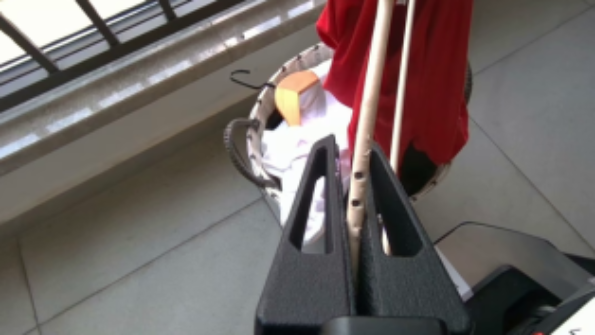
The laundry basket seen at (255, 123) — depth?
26.4 inches

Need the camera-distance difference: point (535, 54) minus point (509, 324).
18.3 inches

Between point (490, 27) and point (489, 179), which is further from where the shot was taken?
point (490, 27)

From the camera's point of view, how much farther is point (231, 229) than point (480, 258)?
12.7 inches

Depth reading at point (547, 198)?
34.8 inches

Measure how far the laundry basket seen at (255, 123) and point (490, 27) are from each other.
34.4 inches

